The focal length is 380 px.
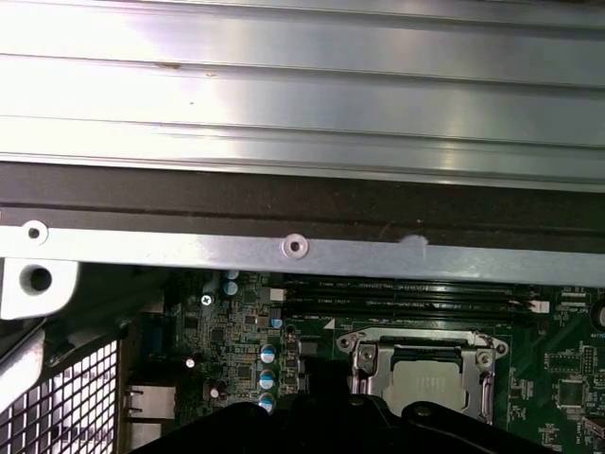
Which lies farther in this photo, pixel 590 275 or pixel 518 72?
pixel 518 72

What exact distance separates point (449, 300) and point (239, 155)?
0.531ft

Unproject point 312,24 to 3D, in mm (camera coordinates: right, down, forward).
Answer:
(7, -138, 248)

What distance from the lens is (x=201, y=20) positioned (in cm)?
24.6

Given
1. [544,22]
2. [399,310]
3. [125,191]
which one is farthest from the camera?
[544,22]

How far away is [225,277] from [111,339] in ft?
0.219

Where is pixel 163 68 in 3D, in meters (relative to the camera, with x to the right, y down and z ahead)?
(-0.093, -0.109, 0.248)

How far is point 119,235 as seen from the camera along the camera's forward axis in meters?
0.071

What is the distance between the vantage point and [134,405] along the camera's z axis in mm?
189

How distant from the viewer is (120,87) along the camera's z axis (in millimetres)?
244

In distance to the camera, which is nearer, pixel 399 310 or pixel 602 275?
pixel 602 275

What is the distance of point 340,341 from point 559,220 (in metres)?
0.164

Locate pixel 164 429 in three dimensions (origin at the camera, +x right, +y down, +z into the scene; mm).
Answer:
(-73, 106, 198)

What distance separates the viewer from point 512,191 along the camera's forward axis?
7.2 centimetres

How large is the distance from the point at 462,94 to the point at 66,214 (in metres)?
0.253

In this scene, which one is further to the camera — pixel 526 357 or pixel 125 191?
pixel 526 357

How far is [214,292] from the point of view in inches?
8.66

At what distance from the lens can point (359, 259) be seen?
2.85 inches

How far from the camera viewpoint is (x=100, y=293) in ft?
0.365

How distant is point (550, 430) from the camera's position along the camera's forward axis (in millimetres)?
223

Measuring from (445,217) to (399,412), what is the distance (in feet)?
0.589

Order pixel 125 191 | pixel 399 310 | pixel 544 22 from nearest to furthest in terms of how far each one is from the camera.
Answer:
pixel 125 191
pixel 399 310
pixel 544 22

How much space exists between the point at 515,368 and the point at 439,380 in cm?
5.1
